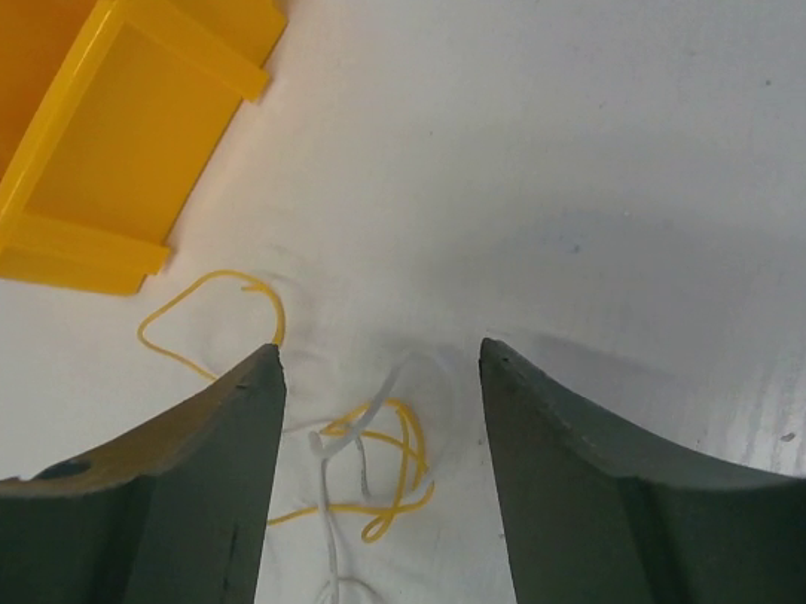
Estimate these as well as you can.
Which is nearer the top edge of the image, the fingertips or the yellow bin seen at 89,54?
The yellow bin seen at 89,54
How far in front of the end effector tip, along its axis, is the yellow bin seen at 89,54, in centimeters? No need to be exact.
Roughly 10 cm
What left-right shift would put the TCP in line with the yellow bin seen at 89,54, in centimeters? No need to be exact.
10 cm to the left
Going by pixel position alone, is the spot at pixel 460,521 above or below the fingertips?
Below
